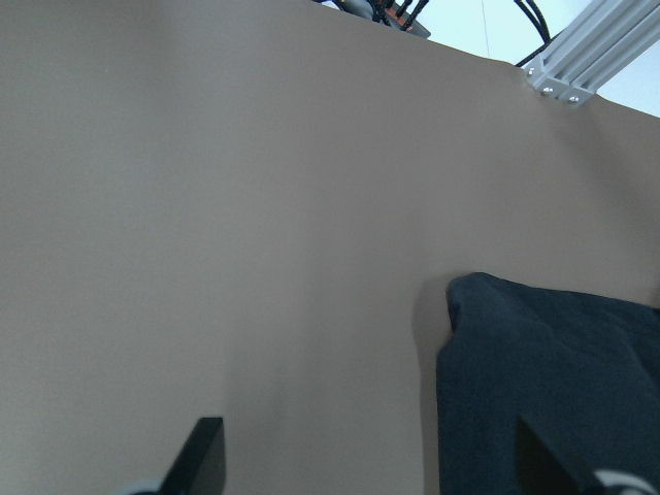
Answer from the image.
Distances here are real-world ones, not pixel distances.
direct distance point [465, 189]–point [171, 406]: 28.4 cm
depth order point [465, 189] vs point [10, 189] - farther: point [465, 189]
d(point [141, 375], point [417, 122]): 29.6 cm
further back: point [171, 406] or point [333, 223]: point [333, 223]
